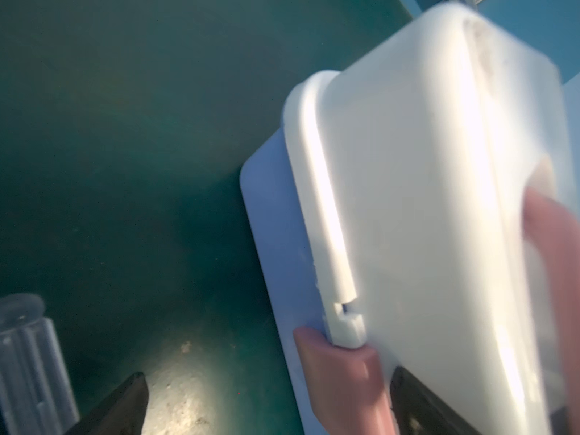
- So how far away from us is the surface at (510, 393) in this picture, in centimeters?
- 7.9 cm
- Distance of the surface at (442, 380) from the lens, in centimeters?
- 8.7 cm
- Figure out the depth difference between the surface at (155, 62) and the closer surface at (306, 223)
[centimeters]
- 3.0 cm
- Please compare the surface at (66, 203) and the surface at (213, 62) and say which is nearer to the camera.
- the surface at (66, 203)
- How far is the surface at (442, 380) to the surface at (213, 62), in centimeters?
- 19.5 cm
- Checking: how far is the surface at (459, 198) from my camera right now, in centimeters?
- 7.7 cm
